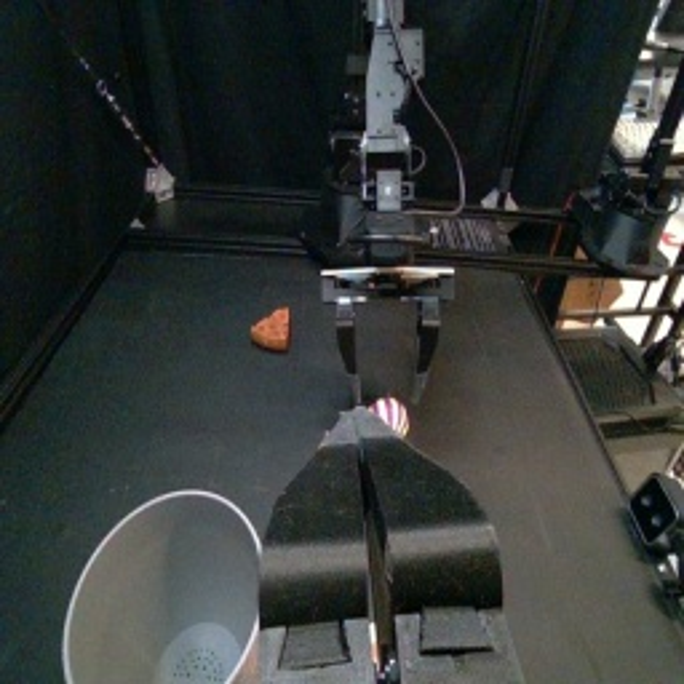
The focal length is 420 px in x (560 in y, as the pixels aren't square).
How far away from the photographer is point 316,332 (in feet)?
1.88

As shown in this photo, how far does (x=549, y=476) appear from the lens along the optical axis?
437mm

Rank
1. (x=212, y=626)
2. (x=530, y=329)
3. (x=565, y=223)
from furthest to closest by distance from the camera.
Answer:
1. (x=565, y=223)
2. (x=530, y=329)
3. (x=212, y=626)

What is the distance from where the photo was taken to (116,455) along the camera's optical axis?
0.43 m

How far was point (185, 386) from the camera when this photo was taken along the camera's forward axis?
0.50 meters

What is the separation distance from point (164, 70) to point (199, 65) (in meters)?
0.06

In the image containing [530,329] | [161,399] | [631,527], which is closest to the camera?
[631,527]

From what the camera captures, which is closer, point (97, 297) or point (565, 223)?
point (97, 297)

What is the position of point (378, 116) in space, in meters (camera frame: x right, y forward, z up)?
(0.041, 0.471, 0.191)

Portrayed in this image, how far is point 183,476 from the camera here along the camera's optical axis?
1.380 feet

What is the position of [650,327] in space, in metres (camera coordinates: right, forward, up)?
(1.056, 1.417, 0.037)

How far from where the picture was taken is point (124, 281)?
0.64m

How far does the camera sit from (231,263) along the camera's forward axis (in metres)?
0.68

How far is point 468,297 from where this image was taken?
0.64 metres

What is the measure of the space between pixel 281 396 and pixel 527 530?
280 mm

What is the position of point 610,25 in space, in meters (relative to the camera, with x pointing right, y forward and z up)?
(0.432, 0.667, 0.381)

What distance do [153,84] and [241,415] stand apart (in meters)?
0.53

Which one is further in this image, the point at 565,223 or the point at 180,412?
the point at 565,223

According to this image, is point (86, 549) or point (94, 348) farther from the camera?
point (94, 348)

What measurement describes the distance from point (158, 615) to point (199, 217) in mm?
592

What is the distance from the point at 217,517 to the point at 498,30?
0.71 meters

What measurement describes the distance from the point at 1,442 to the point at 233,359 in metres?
0.25

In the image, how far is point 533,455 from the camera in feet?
1.49
